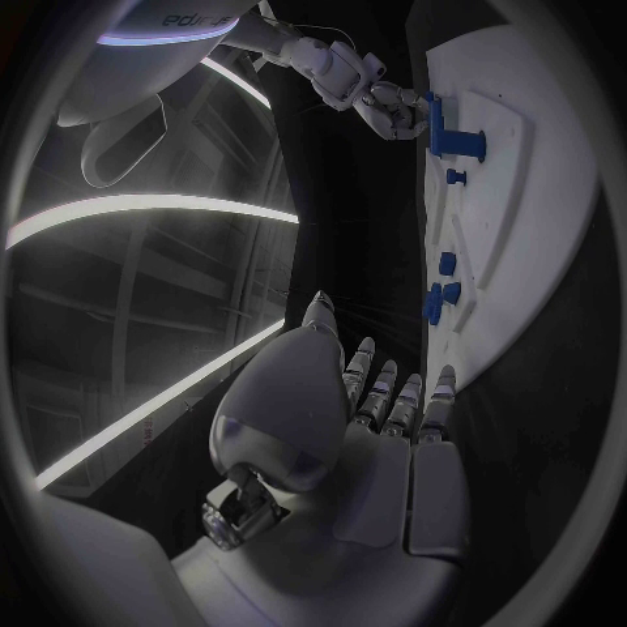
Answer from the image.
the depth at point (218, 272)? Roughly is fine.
232 cm.
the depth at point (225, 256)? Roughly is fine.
237 cm.
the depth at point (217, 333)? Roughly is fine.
243 cm.
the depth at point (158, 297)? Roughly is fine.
164 cm.
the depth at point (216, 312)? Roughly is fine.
241 cm.
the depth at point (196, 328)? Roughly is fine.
216 cm.
